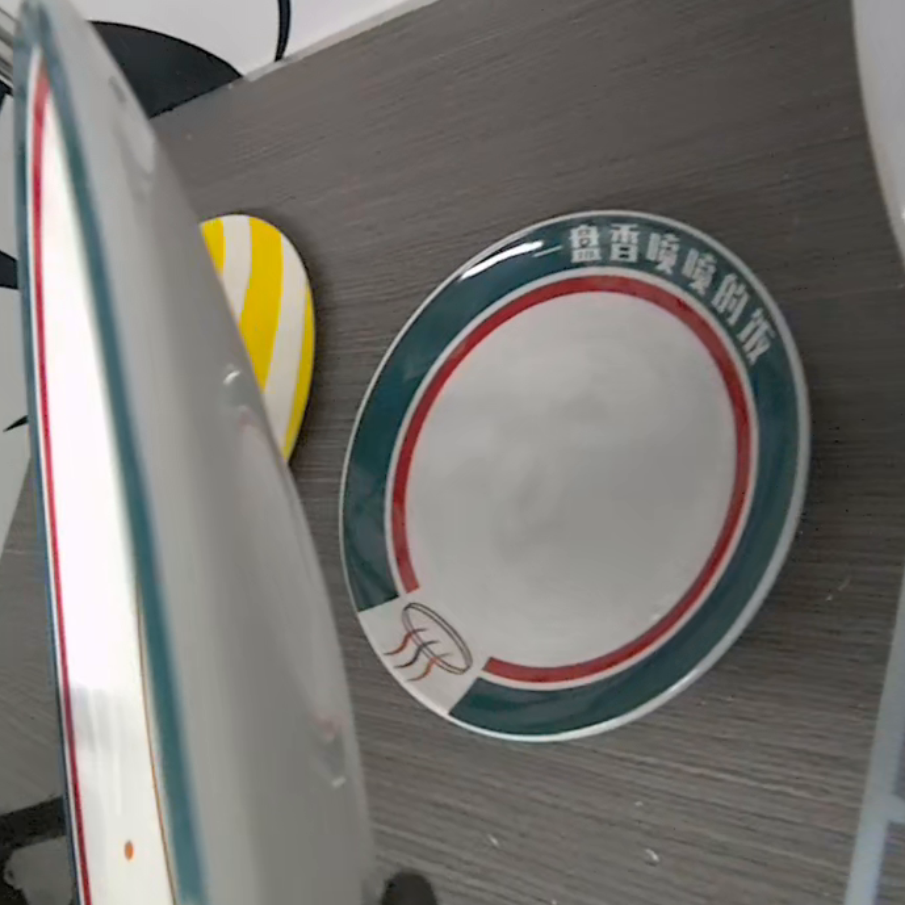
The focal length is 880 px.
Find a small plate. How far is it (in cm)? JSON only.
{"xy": [573, 484], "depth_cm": 35.6}
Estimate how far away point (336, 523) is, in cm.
44.8
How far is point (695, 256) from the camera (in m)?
0.333
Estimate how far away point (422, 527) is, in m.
0.386
